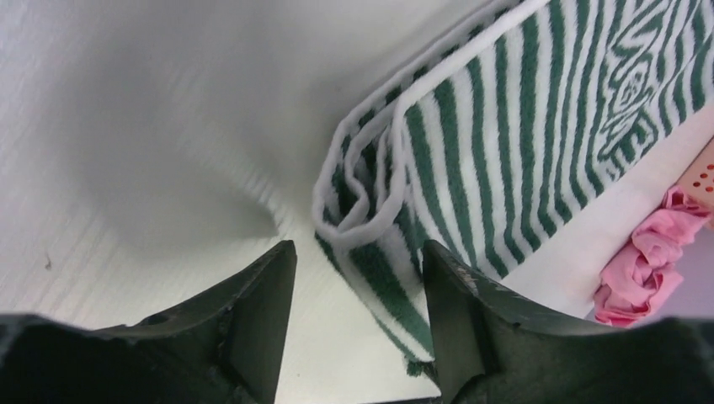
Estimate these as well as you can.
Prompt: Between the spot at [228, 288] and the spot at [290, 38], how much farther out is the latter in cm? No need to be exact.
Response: 2

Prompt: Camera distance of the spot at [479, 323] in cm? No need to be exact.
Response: 8

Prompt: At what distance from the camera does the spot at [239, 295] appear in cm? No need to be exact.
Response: 9

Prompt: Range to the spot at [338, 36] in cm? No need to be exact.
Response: 13

